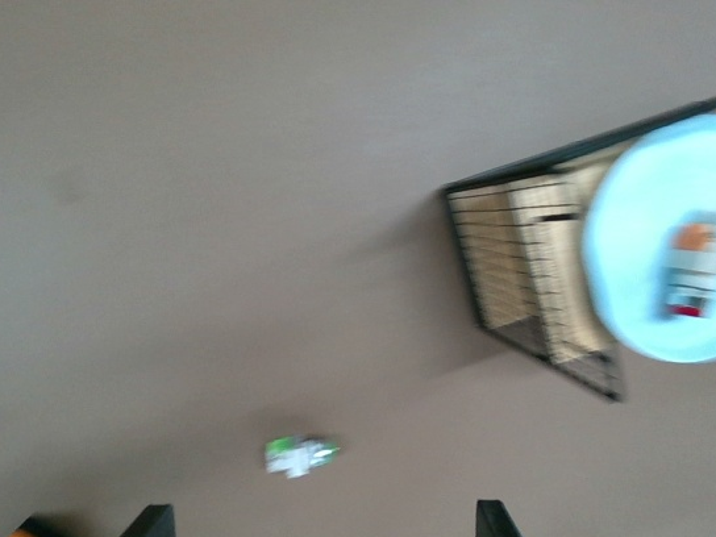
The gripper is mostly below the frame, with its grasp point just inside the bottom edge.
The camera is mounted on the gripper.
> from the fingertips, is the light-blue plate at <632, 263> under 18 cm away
no
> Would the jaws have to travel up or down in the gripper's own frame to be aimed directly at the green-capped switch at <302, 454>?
down
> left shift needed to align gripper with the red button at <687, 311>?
no
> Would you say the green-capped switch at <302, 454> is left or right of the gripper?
left
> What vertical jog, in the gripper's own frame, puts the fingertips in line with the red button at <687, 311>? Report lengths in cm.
up 5.0
